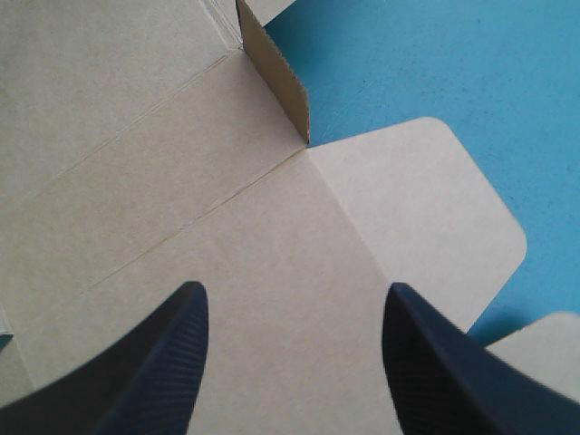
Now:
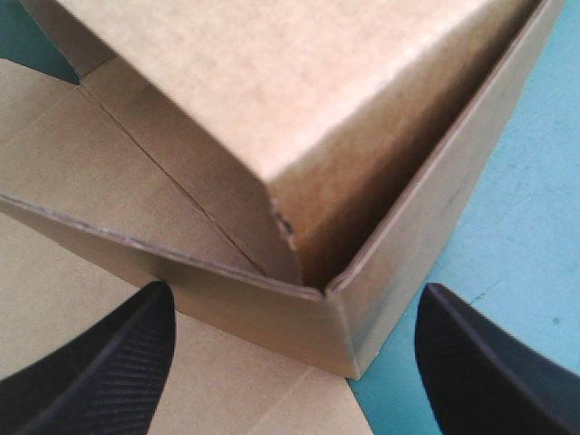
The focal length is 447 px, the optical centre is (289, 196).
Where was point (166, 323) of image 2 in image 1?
on the gripper
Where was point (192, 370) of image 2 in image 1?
[221, 304]
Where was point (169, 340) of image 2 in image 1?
on the gripper
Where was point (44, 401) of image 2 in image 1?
on the gripper
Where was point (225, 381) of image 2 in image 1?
[245, 303]
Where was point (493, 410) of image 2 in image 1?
on the gripper
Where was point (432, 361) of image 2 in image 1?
on the gripper
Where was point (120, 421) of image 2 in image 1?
on the gripper
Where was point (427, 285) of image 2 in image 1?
on the gripper
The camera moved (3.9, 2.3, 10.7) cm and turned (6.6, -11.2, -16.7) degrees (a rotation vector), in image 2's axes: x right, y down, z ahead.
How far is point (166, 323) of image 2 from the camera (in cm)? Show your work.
In image 1: it moves with the camera, so can't triangulate
Depth by eye ≈ 11.4 cm
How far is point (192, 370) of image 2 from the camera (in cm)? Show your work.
In image 1: (221, 304)
Lens distortion: small
Without the rotation = (221, 304) rotated by (-6.6, 11.2, 16.7) degrees = (271, 345)
Parallax in x = 271 − 192 = 79 px
Pixels from centre = 271 − 289 = -18 px
Depth = (focal length × move right − pixels from centre × move ahead) / parallax = (447 × 3.9 − (-18) × 10.7) / 79 = (1743.3 − (-192.6)) / 79 = 1935.9 / 79 = 24.5 cm
